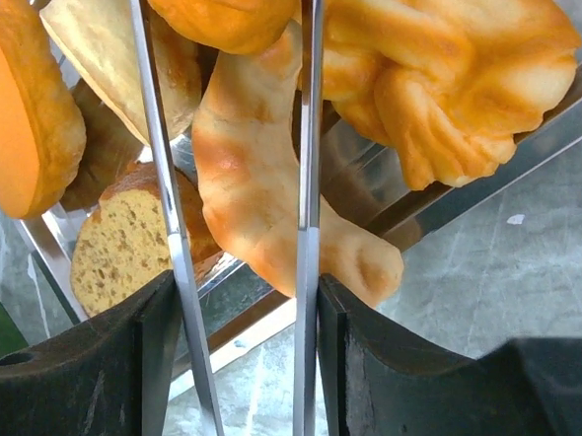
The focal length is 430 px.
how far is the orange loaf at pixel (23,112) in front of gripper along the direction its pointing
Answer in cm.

10.6

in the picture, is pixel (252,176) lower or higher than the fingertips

higher

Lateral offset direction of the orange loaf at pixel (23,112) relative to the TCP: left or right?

left

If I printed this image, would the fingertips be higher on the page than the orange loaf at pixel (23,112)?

no

